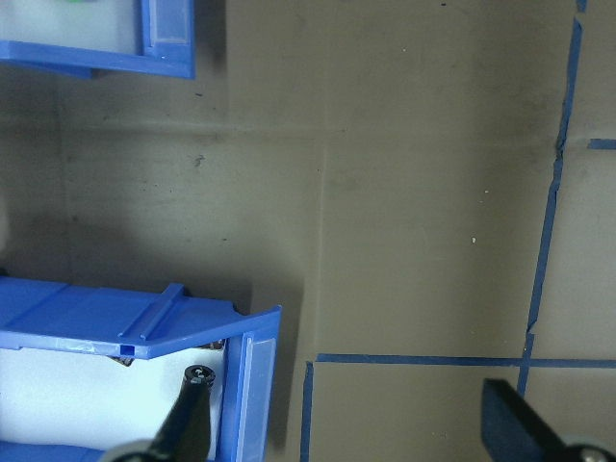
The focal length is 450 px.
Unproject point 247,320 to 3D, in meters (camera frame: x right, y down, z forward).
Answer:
(-0.055, 0.076, 0.379)

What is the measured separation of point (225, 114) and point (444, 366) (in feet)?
1.16

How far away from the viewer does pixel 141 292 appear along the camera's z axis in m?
0.46

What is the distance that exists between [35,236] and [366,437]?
0.42 m

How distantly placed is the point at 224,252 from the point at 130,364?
0.477 ft

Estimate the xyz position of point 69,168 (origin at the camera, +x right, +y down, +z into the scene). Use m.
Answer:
(-0.237, -0.060, 0.435)

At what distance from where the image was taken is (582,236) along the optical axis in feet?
1.51

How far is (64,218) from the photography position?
1.462ft

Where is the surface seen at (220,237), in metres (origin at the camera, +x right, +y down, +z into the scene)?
(-0.093, 0.007, 0.454)

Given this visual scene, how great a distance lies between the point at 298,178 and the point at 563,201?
0.27 meters

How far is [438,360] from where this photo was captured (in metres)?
0.49

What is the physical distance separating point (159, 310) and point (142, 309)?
0.081ft

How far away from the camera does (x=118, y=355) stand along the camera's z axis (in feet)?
1.10

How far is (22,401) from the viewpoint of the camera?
45.6 cm

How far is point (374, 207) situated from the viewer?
45.0cm

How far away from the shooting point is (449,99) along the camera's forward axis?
42.8cm

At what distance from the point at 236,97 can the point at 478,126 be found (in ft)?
0.78

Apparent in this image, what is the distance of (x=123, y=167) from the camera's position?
1.431 feet
